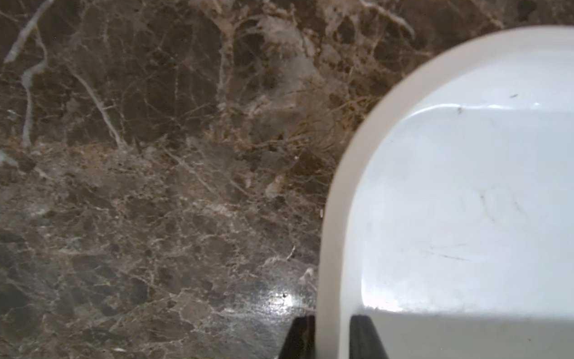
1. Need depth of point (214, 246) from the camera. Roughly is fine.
About 15 centimetres.
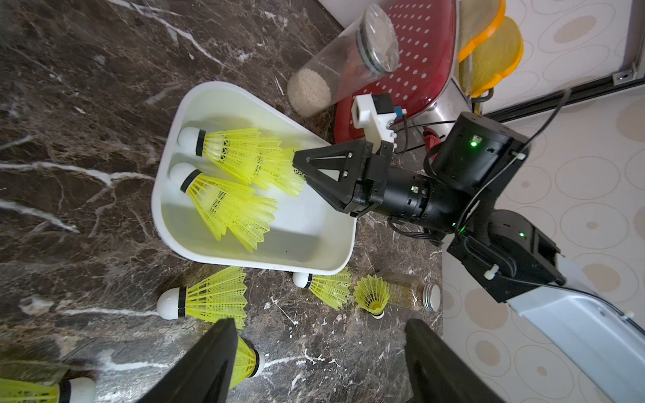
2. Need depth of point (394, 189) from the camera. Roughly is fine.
About 25 centimetres.
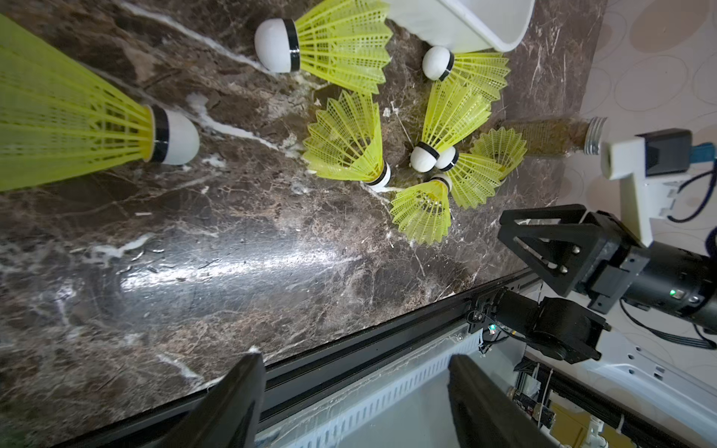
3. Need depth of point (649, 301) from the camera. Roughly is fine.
About 22 centimetres.
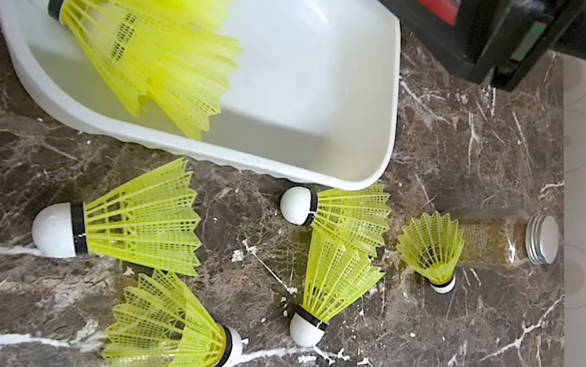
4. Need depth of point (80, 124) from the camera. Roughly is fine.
About 22 centimetres.
